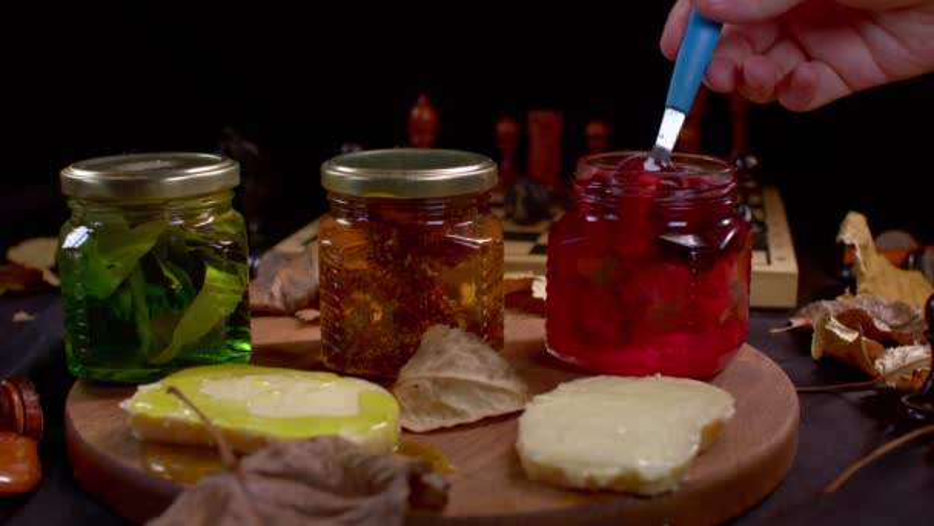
What is the distance between the camera and the gold metal jar lid located at (149, 176)? In millimetres, please. Roughly is fine. about 623 mm
What is the distance between the camera and the glass jar with green jam located at (154, 266)? In millimetres, please. Roughly is fine. about 628 mm
What is the distance between the camera and the slice of bread located at (263, 408)? In millimetres, please. Roughly is fine. about 579 mm
What is the distance between the camera and pixel (458, 325)? In millimetres, please. Roughly is fine. about 642 mm
